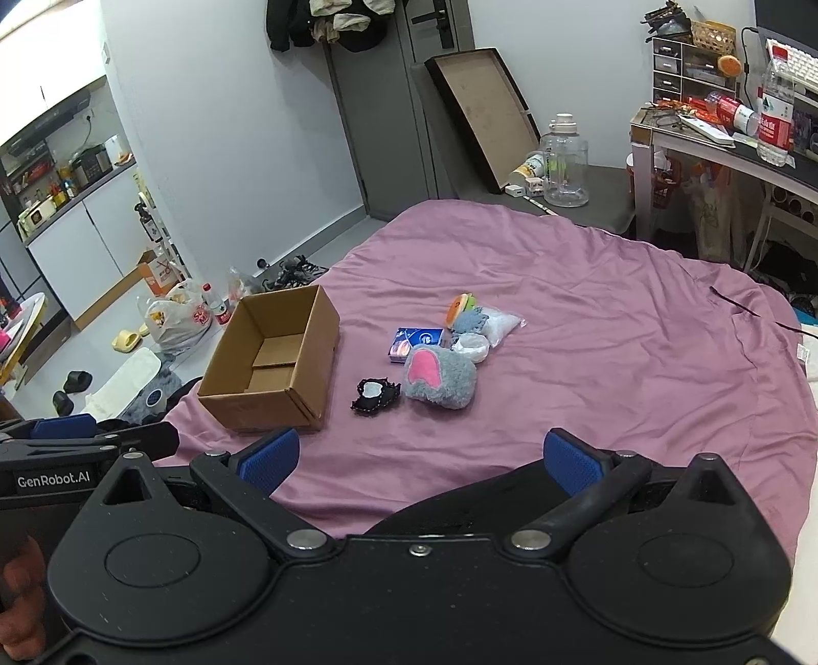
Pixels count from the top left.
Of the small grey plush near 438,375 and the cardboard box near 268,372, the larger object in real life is the cardboard box.
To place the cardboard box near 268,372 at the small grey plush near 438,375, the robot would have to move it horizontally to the right in the image.
